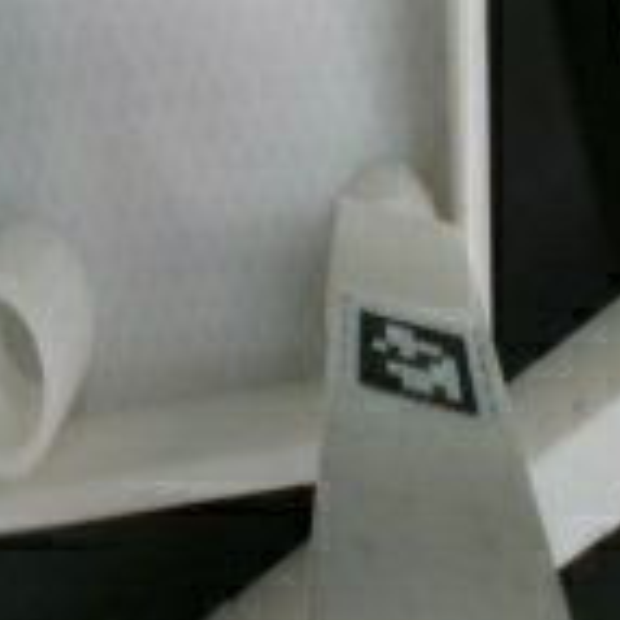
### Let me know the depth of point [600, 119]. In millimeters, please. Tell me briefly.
Maybe 189 millimetres.

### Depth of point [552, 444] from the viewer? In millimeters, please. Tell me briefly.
178 millimetres from the camera.

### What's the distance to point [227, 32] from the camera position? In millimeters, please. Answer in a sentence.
It's 188 millimetres away.

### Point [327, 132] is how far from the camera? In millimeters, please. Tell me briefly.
Somewhere near 191 millimetres.

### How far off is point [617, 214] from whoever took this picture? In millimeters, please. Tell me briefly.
Maybe 193 millimetres.

